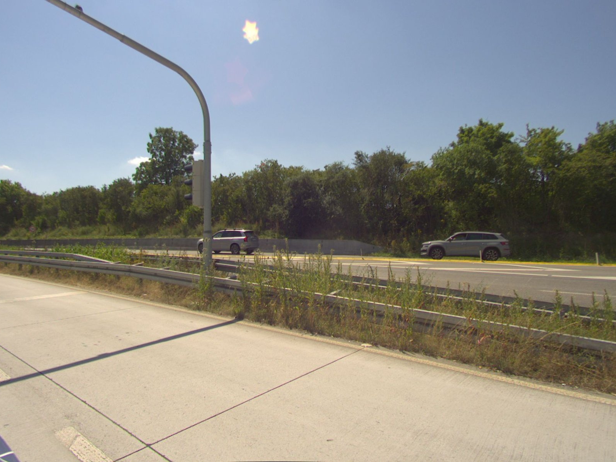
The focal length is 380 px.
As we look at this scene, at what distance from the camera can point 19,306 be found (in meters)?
8.08

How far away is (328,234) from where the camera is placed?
31.0m

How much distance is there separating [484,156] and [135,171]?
3635cm

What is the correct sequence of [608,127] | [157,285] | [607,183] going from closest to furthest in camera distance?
[157,285]
[607,183]
[608,127]

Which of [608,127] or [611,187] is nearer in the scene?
[611,187]

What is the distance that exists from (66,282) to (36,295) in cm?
270

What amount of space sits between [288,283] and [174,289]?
4460 millimetres

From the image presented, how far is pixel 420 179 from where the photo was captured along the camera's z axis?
99.8 feet

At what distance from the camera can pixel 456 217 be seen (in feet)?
96.4

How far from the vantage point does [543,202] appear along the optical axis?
29278 mm

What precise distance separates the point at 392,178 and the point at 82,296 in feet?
85.1

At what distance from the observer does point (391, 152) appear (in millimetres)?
30666

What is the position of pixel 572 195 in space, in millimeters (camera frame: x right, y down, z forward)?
(18353, -2399, 28298)

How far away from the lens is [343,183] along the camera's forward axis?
106 feet

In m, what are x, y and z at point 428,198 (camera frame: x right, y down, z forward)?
(8.94, -2.37, 29.52)

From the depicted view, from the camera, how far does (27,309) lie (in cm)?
778

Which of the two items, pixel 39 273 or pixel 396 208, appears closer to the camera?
pixel 39 273

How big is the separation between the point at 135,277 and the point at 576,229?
29816mm

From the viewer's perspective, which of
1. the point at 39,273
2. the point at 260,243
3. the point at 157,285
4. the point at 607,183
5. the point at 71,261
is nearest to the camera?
the point at 157,285

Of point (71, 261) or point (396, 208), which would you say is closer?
point (71, 261)

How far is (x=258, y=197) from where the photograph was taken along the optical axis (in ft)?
114

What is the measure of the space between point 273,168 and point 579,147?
22.3 metres

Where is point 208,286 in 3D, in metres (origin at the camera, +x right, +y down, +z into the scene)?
(-2.06, 1.11, 7.85)
